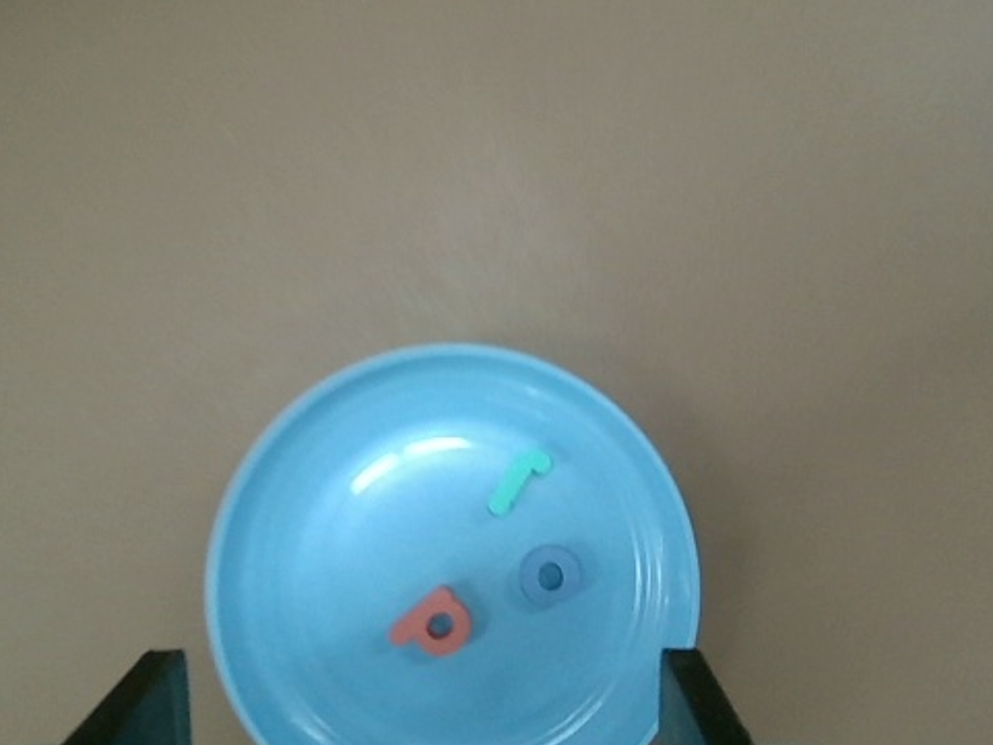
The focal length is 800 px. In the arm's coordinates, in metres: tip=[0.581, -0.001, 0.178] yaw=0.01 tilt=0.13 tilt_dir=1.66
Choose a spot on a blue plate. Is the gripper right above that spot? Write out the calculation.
Blue plate: pixel (455, 580)
Spot straight below the gripper: (458, 526)
Offset right in the image ~ -0.002 m
Offset up in the image ~ -0.023 m
Image right, in the arm's axes = (cos(yaw), sin(yaw)) = (cos(0.01), sin(0.01)) = (1.000, 0.010)
Image up, in the arm's axes = (-sin(yaw), cos(yaw)) = (-0.010, 1.000)
Move = offset right * image right + offset up * image up = -0.002 * (1.000, 0.010) + (-0.023) * (-0.010, 1.000) = (-0.002, -0.023) m
Target = tip + move = (0.581, -0.001) + (-0.002, -0.023) = (0.579, -0.024) m
Distance to move = sqrt((-0.002)**2 + (-0.023)**2) = 0.023 m
Lined up (within 0.02 m)? 0.023 >= 0.02, so no
